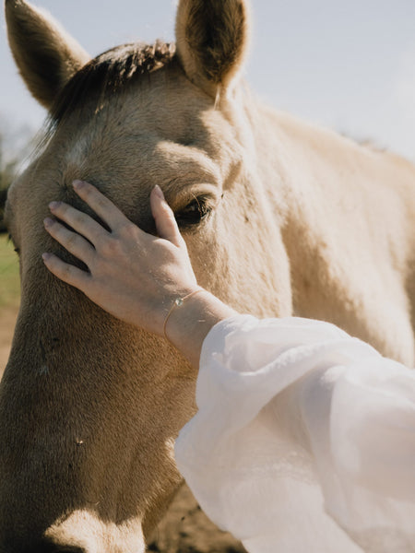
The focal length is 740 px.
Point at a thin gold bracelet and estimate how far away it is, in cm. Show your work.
Pixel: (178, 304)
Edge pixels: (163, 334), (197, 288)
Apparent size = √((197 - 163)² + (334 - 288)²) = 57 px
Actual size ≈ 5.6 cm
Distance from the camera = focal length · actual size / apparent size = 740 · 5.6 / 57 = 72.7 cm
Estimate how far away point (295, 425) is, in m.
0.620
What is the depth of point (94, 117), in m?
0.914
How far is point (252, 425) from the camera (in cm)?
63.0
